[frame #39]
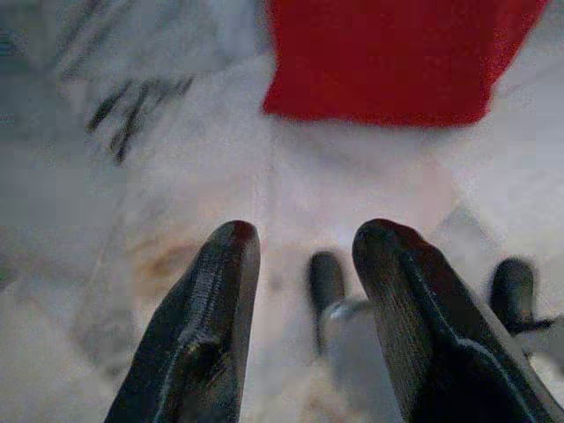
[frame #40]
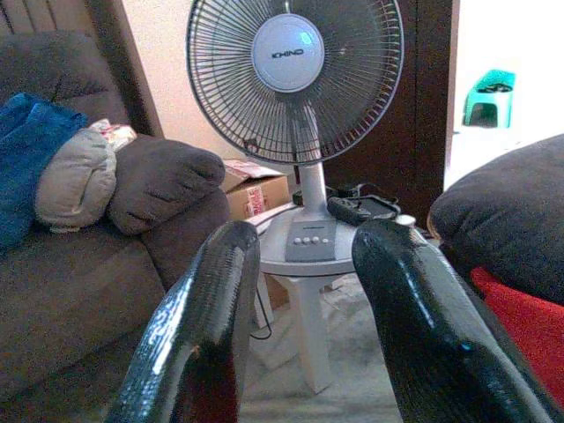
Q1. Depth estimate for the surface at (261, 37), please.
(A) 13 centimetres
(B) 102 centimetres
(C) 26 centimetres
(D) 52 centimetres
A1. D

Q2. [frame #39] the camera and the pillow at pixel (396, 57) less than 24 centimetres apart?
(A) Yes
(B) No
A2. B

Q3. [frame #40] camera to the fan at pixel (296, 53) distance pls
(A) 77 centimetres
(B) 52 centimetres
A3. B

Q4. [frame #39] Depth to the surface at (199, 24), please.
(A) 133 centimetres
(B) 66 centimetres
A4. B

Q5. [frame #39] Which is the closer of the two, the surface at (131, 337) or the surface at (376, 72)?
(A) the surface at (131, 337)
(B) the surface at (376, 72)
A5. B

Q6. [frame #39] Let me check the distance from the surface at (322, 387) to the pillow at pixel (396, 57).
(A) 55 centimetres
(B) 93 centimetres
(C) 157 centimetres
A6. A

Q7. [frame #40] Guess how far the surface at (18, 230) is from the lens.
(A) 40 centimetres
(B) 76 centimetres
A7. B

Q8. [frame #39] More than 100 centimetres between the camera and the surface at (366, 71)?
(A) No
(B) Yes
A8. A

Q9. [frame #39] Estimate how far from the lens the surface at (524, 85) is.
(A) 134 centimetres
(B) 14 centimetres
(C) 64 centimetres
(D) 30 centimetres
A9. C

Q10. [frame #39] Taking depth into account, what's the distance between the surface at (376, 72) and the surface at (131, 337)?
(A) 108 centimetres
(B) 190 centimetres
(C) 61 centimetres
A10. C

